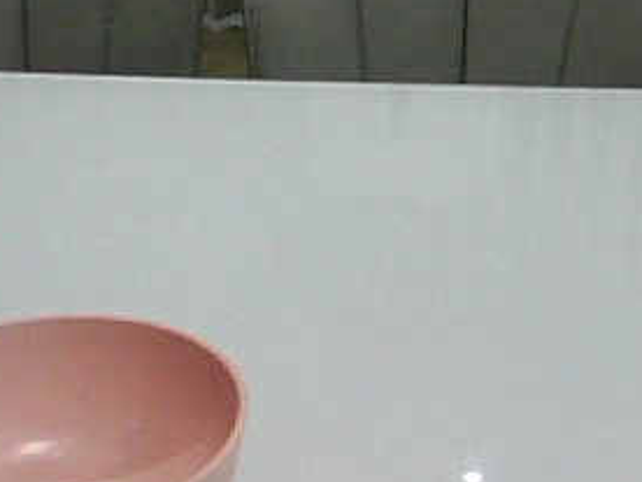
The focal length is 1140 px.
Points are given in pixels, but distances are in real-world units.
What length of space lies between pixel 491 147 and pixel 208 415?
41.7 cm

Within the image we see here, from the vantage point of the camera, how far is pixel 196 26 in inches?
50.25

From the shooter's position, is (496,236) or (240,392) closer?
(240,392)

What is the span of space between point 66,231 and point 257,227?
10.7 centimetres

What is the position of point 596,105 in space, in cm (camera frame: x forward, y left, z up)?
(85.6, -20.5, 10.0)

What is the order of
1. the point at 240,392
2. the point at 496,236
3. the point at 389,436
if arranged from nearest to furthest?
1. the point at 240,392
2. the point at 389,436
3. the point at 496,236

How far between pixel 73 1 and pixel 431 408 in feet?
3.34

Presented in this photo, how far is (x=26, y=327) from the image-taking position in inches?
16.62

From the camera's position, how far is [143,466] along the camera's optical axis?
0.41 meters

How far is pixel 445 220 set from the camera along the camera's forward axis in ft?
2.16

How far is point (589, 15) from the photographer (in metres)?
1.23

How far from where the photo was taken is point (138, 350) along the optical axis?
42.1cm

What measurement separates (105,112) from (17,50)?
61.5 centimetres

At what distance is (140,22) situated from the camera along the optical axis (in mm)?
1309

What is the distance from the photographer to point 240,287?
580 millimetres

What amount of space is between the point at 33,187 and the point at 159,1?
618 mm

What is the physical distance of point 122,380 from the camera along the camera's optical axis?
1.383 feet

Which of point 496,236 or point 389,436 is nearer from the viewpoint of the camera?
point 389,436

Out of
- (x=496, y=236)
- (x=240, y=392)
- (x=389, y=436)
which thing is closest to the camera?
(x=240, y=392)

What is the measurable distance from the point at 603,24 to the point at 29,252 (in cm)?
78.8

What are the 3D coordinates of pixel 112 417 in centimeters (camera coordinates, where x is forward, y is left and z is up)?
(42.1, 7.7, -6.5)

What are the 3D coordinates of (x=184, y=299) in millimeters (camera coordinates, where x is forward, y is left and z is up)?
(570, 68, -29)
